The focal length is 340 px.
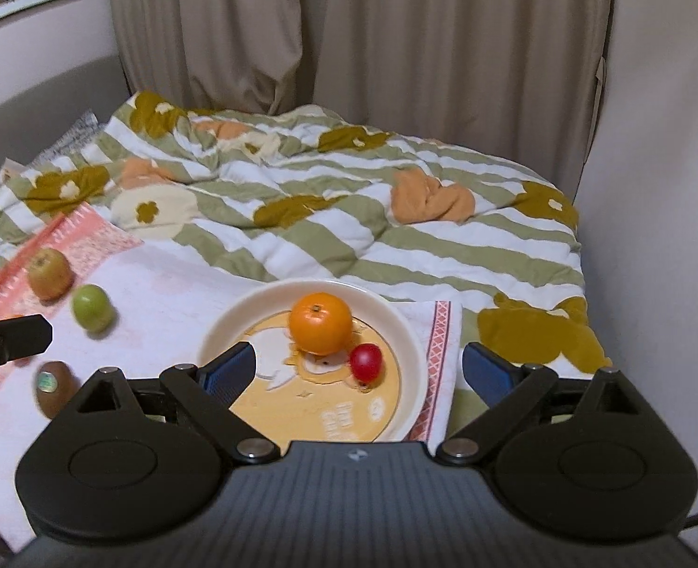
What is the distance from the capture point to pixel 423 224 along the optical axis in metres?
0.81

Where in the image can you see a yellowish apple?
[50,274]

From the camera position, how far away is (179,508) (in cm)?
4.0

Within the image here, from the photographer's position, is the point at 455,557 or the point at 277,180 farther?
the point at 277,180

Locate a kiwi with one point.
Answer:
[55, 388]

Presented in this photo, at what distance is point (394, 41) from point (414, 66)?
12.0 centimetres

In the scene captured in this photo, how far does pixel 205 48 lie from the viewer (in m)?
1.13

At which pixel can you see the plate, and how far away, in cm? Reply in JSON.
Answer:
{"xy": [413, 346], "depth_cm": 30.4}

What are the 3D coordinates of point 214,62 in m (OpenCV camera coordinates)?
(-0.570, -0.915, 1.169)

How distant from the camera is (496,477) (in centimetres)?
4.8

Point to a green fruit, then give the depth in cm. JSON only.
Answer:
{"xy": [92, 308], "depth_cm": 30.9}

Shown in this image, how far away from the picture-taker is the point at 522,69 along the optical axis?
0.98m

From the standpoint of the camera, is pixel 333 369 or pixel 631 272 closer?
pixel 333 369

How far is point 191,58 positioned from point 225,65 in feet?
0.63

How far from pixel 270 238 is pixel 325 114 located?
810 millimetres

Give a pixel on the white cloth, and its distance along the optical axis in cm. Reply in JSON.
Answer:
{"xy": [165, 285], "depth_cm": 39.0}

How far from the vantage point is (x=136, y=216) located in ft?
2.53

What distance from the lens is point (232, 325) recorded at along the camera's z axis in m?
0.33

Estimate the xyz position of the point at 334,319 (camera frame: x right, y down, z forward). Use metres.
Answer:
(-0.013, 0.030, 0.301)

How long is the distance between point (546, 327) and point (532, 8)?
1108 mm

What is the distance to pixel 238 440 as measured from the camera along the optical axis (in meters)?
0.06

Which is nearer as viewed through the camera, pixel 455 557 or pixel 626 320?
pixel 455 557

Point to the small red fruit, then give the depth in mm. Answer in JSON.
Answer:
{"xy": [366, 362], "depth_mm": 297}
